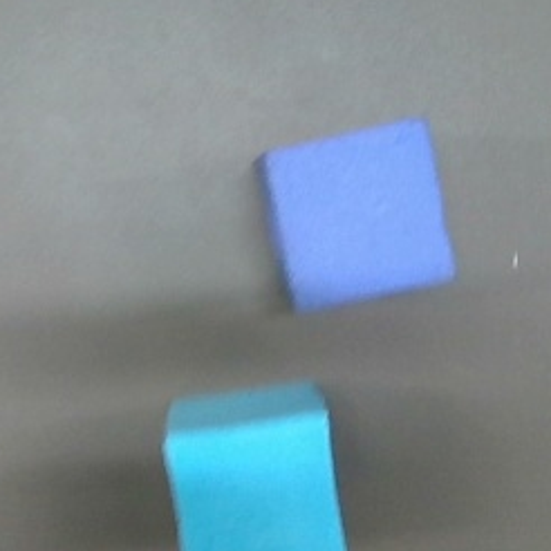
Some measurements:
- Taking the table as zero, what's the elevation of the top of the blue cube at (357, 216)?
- Roughly 6.5 cm
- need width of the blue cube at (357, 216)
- Roughly 6.1 cm
